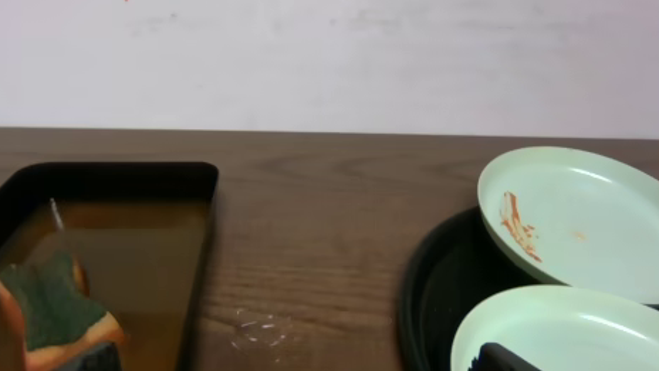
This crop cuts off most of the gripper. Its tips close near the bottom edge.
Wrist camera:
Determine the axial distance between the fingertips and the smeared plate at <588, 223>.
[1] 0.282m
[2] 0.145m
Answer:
[1]
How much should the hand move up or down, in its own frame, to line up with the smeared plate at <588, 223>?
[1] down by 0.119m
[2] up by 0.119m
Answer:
[1]
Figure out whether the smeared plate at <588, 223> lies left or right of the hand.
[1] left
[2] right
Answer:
[2]
